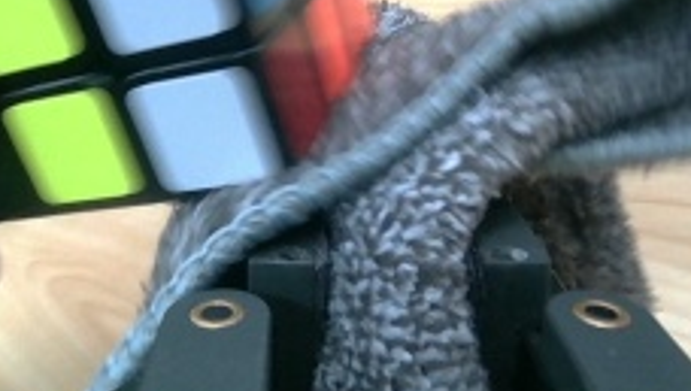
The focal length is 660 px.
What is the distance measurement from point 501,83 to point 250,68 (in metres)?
0.031

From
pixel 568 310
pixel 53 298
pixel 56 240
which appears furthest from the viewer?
pixel 56 240

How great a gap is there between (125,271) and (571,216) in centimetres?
25.6

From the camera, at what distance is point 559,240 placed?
0.110 m

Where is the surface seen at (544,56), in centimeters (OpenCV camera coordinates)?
(2.5, -1.8, 8.4)

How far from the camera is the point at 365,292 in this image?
0.240 feet

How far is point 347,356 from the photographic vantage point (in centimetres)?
7.3

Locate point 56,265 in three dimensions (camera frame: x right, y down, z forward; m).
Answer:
(-0.157, 0.038, 0.351)

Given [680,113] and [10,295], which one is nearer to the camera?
[680,113]

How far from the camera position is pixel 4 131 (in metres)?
0.080

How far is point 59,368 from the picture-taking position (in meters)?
0.292

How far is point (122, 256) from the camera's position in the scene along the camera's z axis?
32.9cm

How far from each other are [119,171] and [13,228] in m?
0.367

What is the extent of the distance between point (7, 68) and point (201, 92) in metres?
0.023

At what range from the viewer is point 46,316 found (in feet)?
1.055

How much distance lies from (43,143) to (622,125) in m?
0.074

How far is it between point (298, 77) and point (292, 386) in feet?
0.125

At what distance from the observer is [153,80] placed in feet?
0.243

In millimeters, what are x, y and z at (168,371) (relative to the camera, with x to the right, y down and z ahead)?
(-17, 16, 62)

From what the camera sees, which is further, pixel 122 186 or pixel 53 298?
pixel 53 298

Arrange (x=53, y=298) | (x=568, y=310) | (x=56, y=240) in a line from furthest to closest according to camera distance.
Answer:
(x=56, y=240) > (x=53, y=298) > (x=568, y=310)

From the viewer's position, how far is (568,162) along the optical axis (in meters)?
0.089

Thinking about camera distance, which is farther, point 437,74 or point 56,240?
point 56,240
